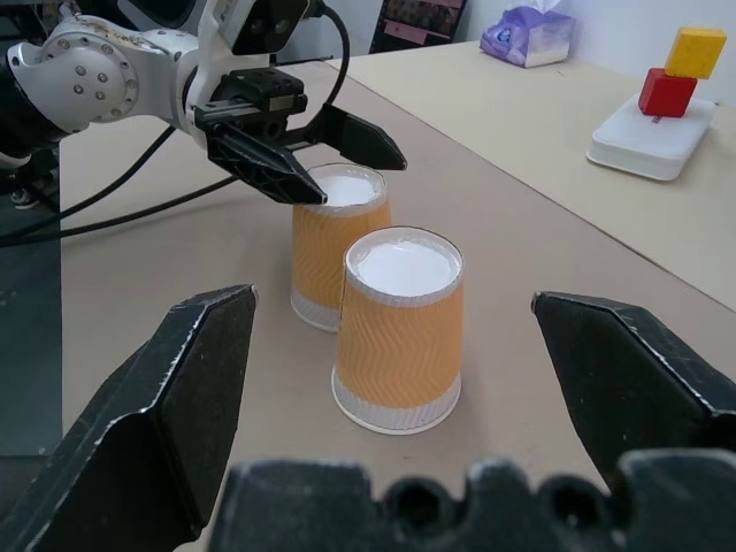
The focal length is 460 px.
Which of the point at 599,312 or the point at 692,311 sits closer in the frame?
the point at 599,312

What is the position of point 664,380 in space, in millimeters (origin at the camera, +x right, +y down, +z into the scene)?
(43, 15, 64)

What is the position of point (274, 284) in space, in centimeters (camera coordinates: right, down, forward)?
(-6.1, 0.8, 31.2)

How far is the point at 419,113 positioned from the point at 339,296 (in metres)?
0.384

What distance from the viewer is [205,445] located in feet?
0.228

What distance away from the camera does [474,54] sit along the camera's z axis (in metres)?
0.790

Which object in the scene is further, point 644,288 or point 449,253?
point 644,288

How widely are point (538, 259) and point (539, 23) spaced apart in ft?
1.804

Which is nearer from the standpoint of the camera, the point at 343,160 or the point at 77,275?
the point at 77,275

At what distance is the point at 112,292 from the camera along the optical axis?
30.3 centimetres

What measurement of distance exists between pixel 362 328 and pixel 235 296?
0.123 meters

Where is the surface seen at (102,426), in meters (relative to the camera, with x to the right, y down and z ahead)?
(-0.032, 0.019, 0.055)

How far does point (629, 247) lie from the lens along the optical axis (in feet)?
1.156

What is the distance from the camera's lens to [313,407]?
23.8cm

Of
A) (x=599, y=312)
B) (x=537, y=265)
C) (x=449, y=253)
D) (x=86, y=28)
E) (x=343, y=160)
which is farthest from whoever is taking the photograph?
(x=343, y=160)

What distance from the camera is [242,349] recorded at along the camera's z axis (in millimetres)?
91

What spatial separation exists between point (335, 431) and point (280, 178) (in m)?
0.133

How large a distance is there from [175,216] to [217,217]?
0.035 meters

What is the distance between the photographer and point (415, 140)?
50.5 centimetres

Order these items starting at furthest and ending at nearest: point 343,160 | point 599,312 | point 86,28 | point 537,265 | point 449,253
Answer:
1. point 343,160
2. point 537,265
3. point 86,28
4. point 449,253
5. point 599,312

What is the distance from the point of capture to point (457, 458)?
21.8cm

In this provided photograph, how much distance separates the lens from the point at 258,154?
24.1cm

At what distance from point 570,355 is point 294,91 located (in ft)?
0.799
